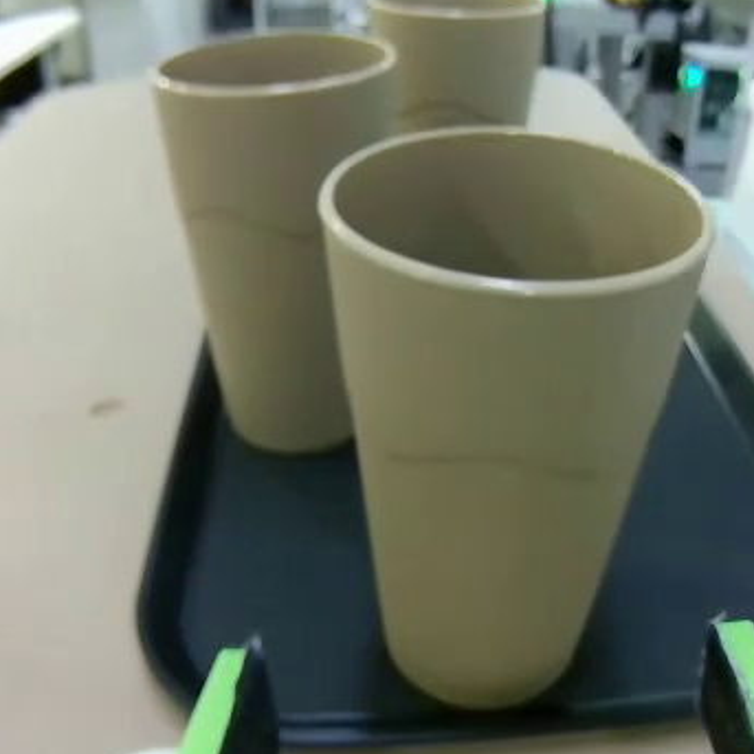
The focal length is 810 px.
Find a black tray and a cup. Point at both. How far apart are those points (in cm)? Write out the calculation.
Black tray: pixel (260, 552), depth ≈ 29.4 cm
Cup: pixel (486, 541), depth ≈ 18.6 cm
Gap across the image ≈ 7.9 cm
Depth gap = 29.4 − 18.6 = 10.8 cm
Total distance = √(gap across the image² + depth gap²) = √(7.9² + 10.8²) = 13.4 cm
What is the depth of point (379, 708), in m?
0.242
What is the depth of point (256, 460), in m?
0.334
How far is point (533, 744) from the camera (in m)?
0.235
